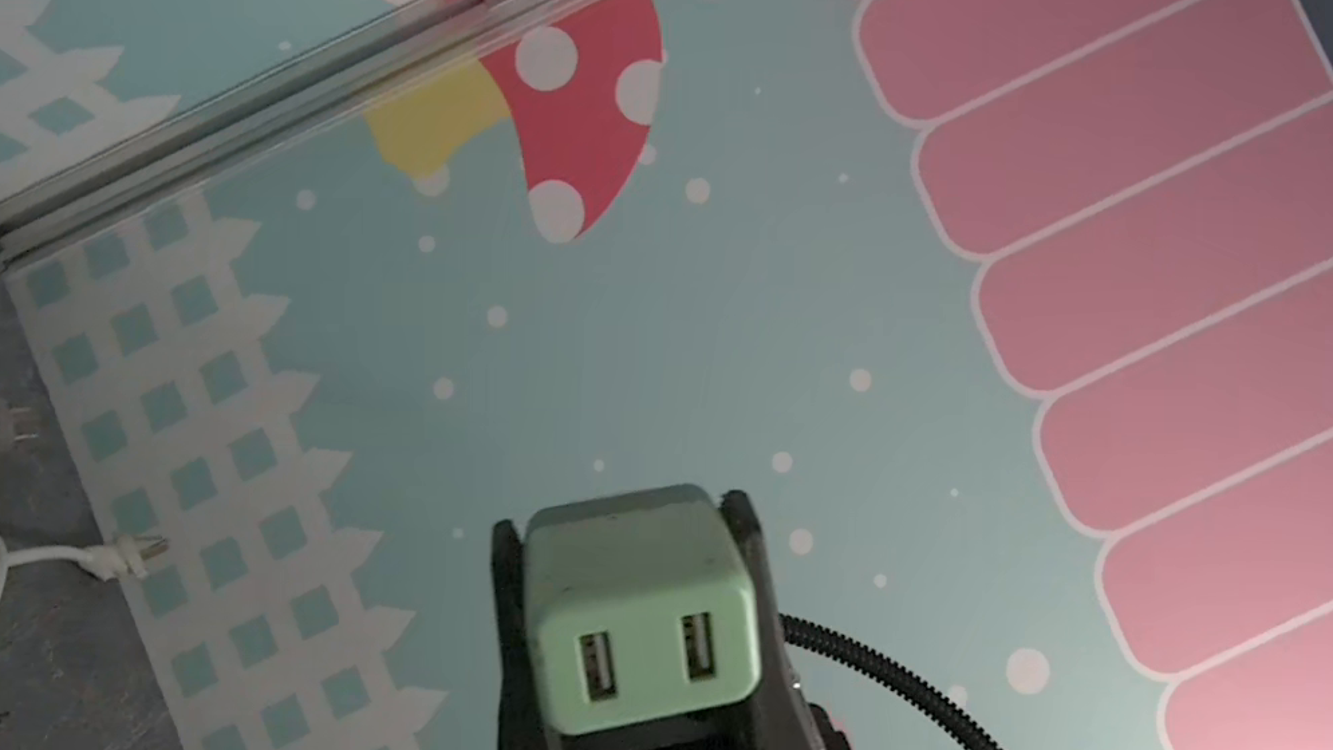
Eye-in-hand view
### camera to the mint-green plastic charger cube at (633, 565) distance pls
Its depth is about 166 mm.

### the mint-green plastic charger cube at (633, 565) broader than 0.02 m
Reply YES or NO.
YES.

